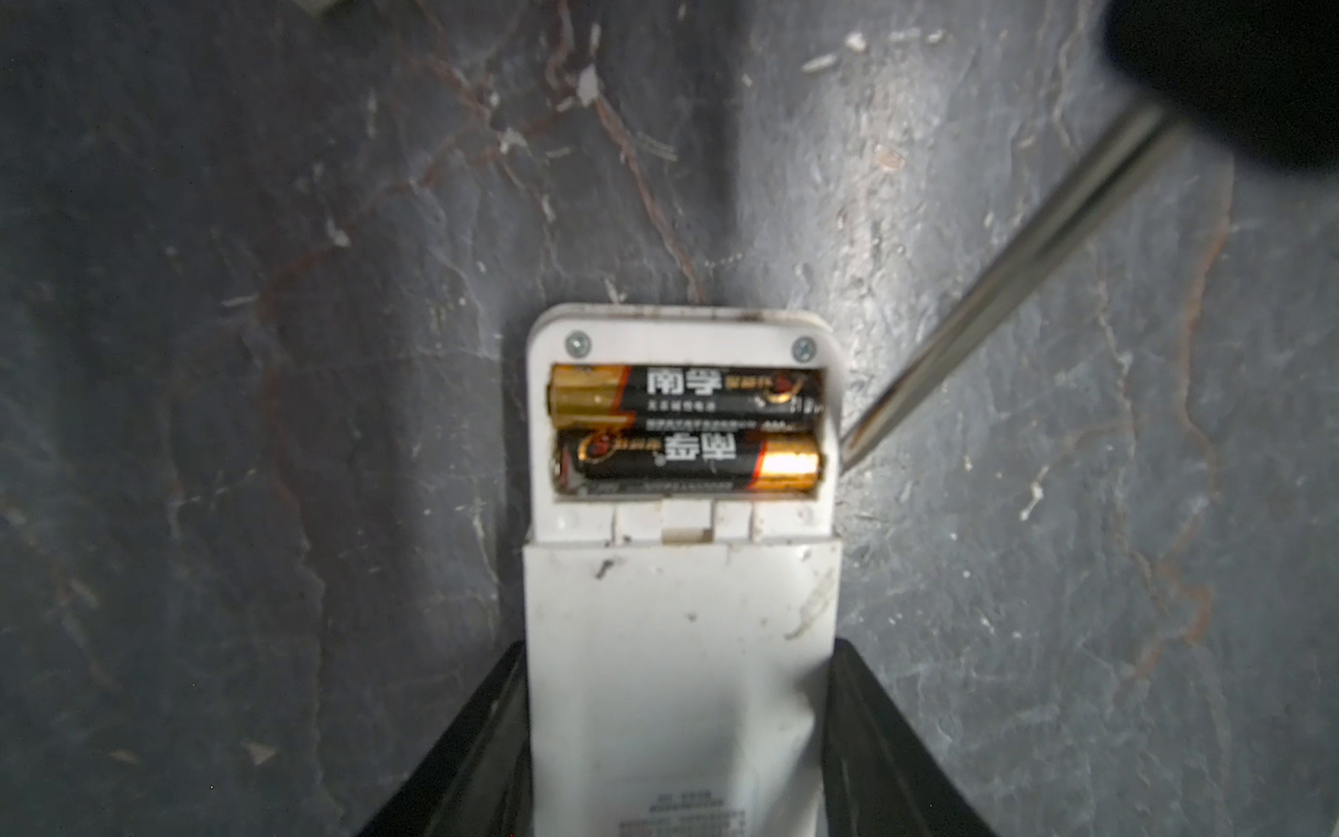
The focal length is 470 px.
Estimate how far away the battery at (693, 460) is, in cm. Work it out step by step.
Actual size ≈ 4.4 cm
Edge pixels: (555, 462), (821, 460)
Size in the image = √((821 - 555)² + (462 - 460)²) = 266 px
Depth = focal length × actual size / size in the image = 470 × 4.4 / 266 = 7.8 cm
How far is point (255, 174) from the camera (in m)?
0.076
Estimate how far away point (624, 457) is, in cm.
7.5
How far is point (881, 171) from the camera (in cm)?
8.6
